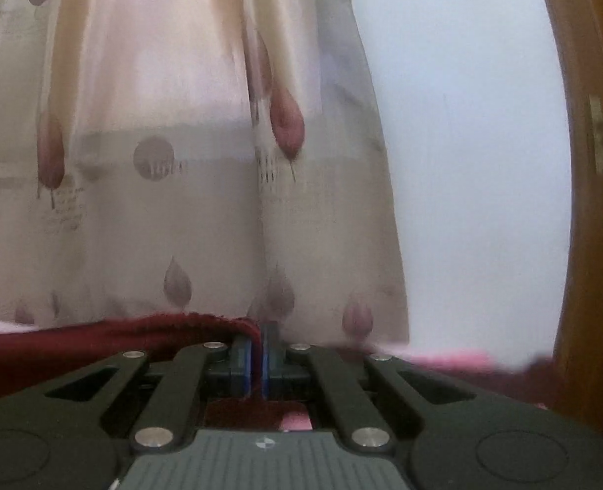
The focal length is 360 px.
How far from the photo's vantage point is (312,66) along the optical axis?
22.24 inches

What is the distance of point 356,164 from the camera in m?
0.59

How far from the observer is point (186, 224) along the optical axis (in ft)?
2.02

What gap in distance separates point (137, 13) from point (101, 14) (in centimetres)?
7.8

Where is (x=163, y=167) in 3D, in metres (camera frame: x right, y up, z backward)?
(-0.238, 0.136, -0.601)

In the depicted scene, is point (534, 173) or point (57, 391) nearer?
point (57, 391)

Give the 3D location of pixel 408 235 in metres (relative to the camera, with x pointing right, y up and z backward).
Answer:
(0.184, 0.015, -0.614)

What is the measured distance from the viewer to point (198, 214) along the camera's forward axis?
61.3 centimetres

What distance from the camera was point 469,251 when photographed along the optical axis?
61.7 cm

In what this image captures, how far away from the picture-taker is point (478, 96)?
58.1cm

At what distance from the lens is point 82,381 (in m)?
0.07

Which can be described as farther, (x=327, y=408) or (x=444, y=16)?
(x=444, y=16)

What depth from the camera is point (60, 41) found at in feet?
1.64

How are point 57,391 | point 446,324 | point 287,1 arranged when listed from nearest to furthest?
1. point 57,391
2. point 287,1
3. point 446,324

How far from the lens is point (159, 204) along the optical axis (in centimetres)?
61.0

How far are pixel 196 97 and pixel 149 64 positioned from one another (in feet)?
0.40

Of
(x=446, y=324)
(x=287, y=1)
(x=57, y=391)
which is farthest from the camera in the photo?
(x=446, y=324)

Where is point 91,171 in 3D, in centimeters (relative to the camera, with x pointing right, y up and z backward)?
(-38.5, 13.6, -59.3)

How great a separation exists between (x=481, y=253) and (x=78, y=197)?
750mm

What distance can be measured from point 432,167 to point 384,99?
14.0cm

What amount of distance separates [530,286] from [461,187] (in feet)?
0.82

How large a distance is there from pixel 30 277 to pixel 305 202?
0.58 metres
